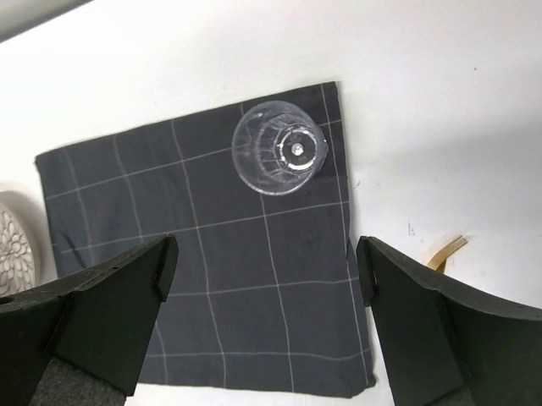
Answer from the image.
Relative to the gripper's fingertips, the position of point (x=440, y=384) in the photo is lower.
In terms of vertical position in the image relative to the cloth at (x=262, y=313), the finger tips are further up.
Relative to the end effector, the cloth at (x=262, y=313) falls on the left.
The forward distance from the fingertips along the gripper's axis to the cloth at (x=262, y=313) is 0.08 m.
